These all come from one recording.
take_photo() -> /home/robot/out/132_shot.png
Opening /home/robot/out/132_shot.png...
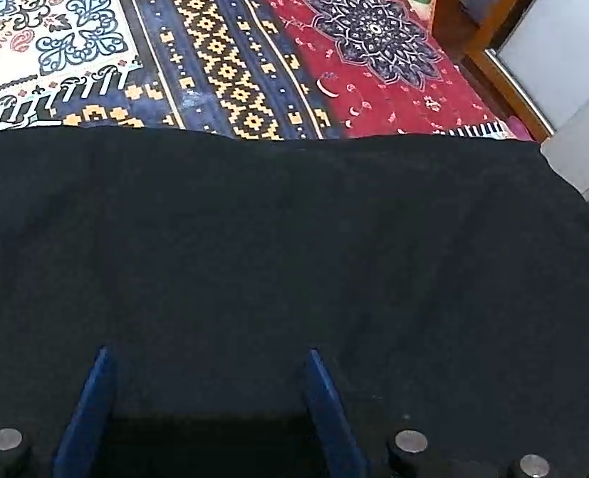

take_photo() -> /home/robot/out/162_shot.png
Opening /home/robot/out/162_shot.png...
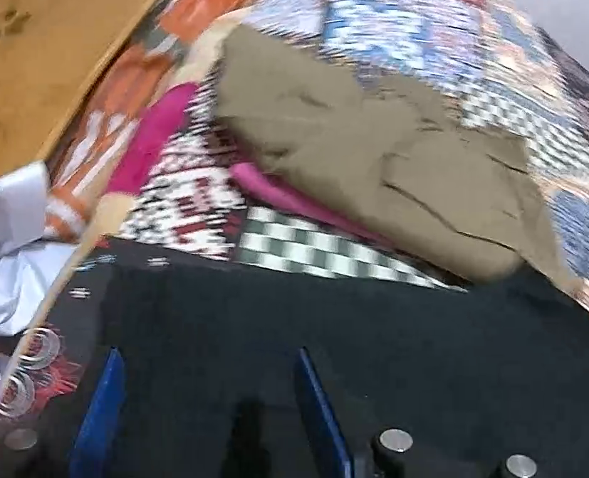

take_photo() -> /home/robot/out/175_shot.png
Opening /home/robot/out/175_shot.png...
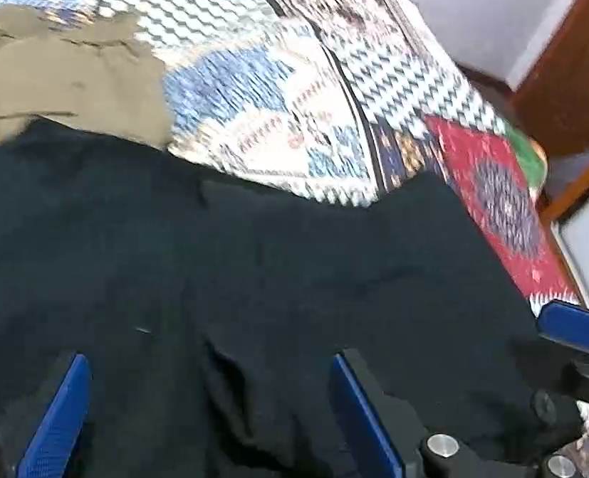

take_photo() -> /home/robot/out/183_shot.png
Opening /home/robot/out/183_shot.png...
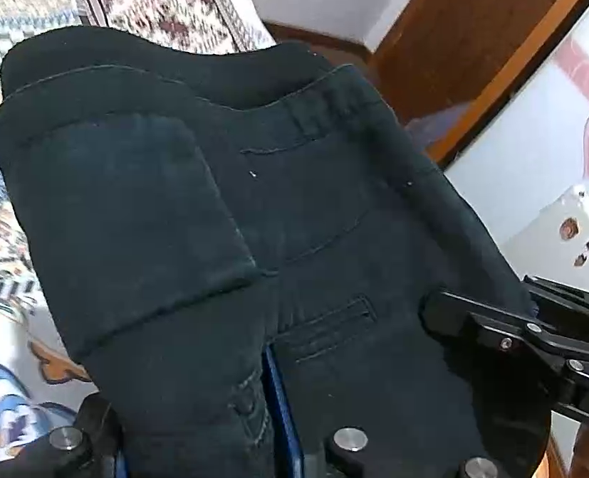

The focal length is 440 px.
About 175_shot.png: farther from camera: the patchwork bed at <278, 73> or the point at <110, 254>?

The patchwork bed at <278, 73>

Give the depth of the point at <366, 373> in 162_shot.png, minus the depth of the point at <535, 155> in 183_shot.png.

-101.1 centimetres

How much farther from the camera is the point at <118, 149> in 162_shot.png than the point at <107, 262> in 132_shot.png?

26.1 centimetres

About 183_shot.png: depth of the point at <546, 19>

Around 102.1 centimetres

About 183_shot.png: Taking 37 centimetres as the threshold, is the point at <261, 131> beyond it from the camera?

Nope

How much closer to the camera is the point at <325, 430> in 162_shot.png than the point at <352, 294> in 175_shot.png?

13.1 centimetres

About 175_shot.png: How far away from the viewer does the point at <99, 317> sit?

Around 16.5 centimetres

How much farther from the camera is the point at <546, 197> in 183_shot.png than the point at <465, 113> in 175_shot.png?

70.4 centimetres

